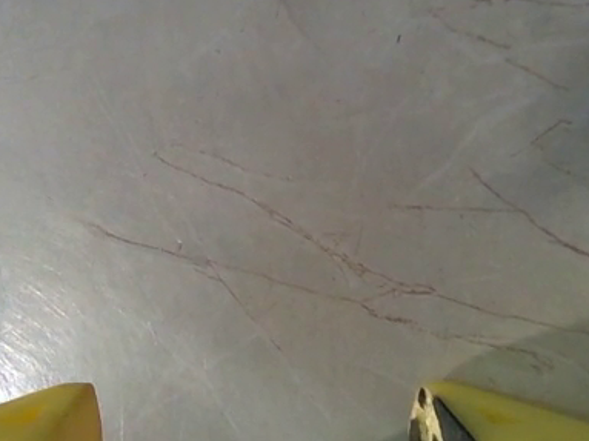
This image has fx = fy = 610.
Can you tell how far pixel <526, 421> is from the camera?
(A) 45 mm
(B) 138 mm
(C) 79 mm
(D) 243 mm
C
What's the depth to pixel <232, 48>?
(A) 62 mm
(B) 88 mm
B
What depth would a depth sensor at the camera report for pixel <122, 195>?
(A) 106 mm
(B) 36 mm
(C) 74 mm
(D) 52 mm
A
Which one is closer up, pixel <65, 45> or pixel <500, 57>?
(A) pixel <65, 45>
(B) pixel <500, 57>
B
